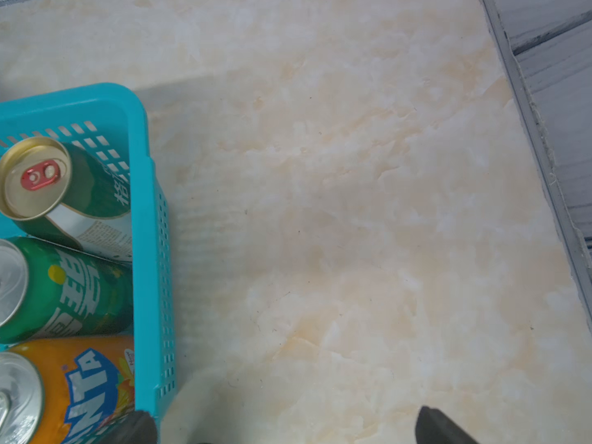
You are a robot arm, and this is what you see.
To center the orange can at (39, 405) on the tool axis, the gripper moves 13cm left and 5cm down.
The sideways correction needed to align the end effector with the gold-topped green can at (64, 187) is 14cm left.
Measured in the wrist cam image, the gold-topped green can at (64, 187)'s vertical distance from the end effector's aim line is 5cm up.
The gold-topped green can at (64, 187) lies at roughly 17cm from the camera.
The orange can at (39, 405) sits 15cm from the camera.
